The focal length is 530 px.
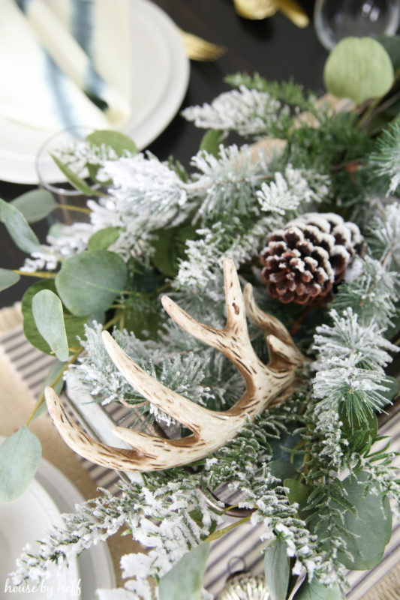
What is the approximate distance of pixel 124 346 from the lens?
0.31 m

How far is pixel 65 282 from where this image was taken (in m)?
0.33

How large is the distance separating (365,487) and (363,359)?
0.07 meters

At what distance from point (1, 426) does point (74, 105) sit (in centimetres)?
36

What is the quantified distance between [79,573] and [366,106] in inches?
16.3

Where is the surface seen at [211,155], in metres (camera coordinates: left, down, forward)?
(-0.01, -0.10, 0.35)

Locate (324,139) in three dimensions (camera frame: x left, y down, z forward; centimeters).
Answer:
(-10, -13, 41)

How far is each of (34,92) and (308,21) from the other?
383mm

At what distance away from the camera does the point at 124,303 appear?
1.21 feet

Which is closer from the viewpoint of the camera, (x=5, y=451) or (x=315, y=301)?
(x=5, y=451)

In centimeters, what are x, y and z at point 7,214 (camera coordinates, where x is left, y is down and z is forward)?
(13, -6, 34)

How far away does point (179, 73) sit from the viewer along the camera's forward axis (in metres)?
0.63

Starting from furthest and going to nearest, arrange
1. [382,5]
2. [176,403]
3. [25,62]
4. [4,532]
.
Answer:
1. [382,5]
2. [25,62]
3. [4,532]
4. [176,403]

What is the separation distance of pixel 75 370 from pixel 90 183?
29 centimetres

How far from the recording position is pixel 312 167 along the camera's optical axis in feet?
1.29

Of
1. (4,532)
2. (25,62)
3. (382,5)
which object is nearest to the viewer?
(4,532)

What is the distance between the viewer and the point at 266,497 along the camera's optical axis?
249mm

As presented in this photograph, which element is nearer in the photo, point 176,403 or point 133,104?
point 176,403

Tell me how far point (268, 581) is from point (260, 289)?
0.20 m

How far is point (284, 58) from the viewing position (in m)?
0.69

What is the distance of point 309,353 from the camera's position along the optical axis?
1.18ft

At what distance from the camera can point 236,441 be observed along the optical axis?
29 centimetres

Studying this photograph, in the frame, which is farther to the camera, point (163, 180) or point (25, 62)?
point (25, 62)
